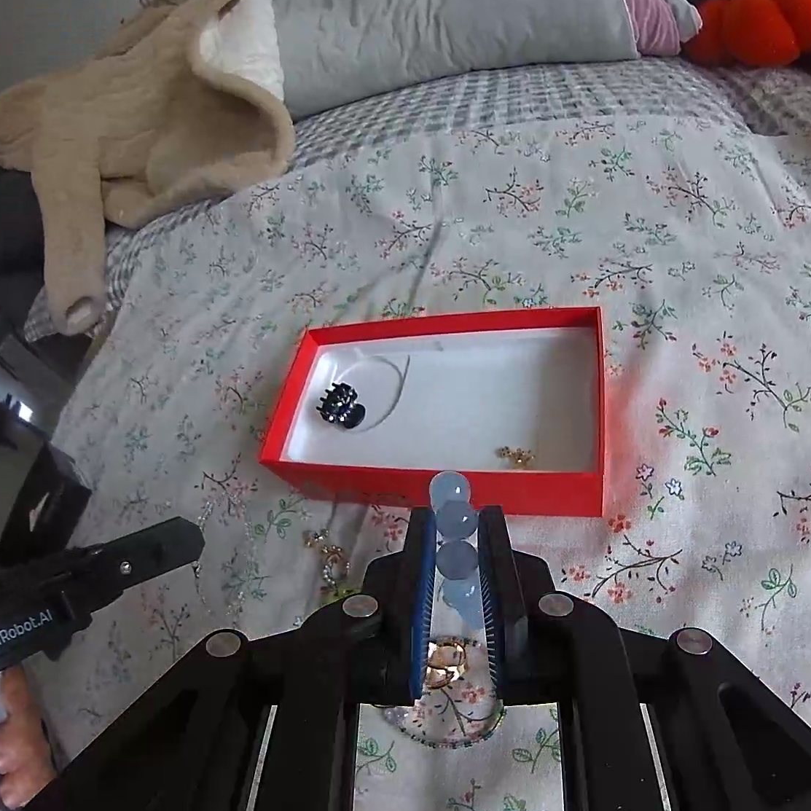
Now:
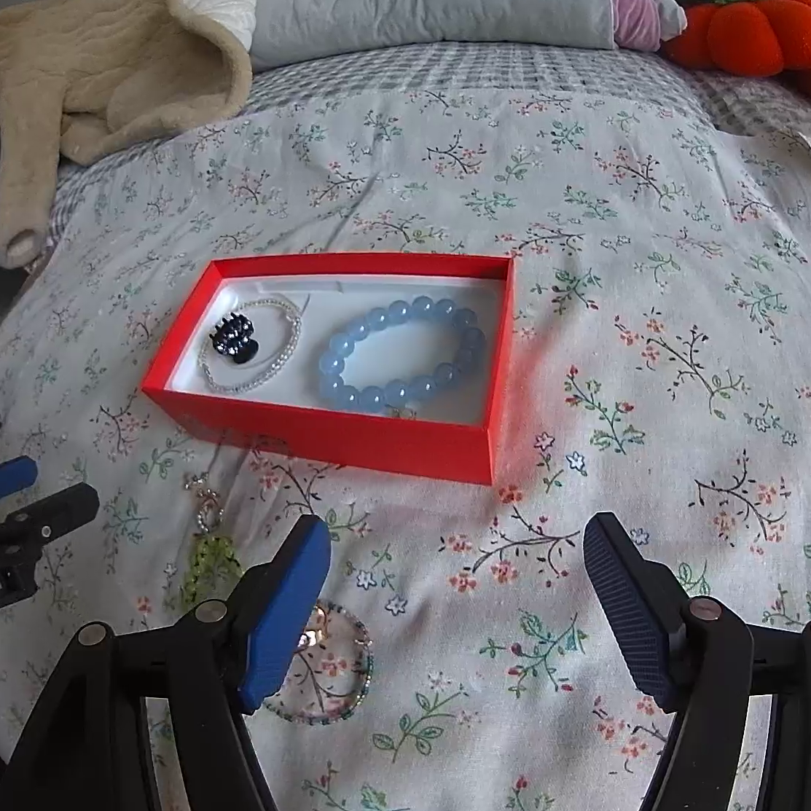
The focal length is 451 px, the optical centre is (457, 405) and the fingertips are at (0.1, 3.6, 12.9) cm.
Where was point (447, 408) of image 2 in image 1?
[559, 454]
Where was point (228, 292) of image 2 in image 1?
[326, 359]
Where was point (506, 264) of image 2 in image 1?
[596, 312]
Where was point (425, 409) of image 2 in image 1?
[536, 455]
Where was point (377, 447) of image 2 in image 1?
[493, 493]
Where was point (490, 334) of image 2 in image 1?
[590, 381]
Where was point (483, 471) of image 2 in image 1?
[594, 505]
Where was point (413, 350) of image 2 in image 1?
[517, 400]
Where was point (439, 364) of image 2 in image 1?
[543, 412]
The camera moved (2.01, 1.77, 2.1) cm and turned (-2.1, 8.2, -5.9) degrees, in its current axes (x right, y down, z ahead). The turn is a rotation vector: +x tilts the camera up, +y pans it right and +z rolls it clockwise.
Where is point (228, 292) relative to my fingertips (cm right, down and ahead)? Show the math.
In image 1: (326, 359)
Lens distortion: too large to triangulate
Depth by eye: about 23.6 cm
Right of the camera: about -13.6 cm
Down from the camera: about -6.7 cm
Offset = (right, down, depth) - fingertips = (-13.6, -6.7, 23.6) - (0.1, 3.6, 12.9) = (-13.7, -10.3, 10.7) cm
Would closing now pinch that exact spot? no
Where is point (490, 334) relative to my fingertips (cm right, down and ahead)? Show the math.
In image 1: (590, 381)
Lens distortion: small
With the camera's turn undone = (590, 381) rotated by (2.1, -8.2, 5.9) degrees = (525, 376)
Disparity in y = 376 - 334 = 42 px
Pixels from centre = 376 - 405 = -29 px
Depth = (focal length * move down - pixels from centre * move ahead) / disparity = (451 * 1.77 - (-29) * 2.1) / 42 = (798.27 - (-60.9)) / 42 = 859.17 / 42 = 20.5 cm
Right of the camera = (x - centre x) * depth / focal length = (490 - 457) * 20.5 / 451 = 1.5 cm
Down from the camera = (y - centre y) * depth / focal length = (334 - 405) * 20.5 / 451 = -3.2 cm
Offset = (right, down, depth) - fingertips = (1.5, -3.2, 20.5) - (0.1, 3.6, 12.9) = (1.4, -6.8, 7.6) cm
Would closing now pinch that exact spot? no
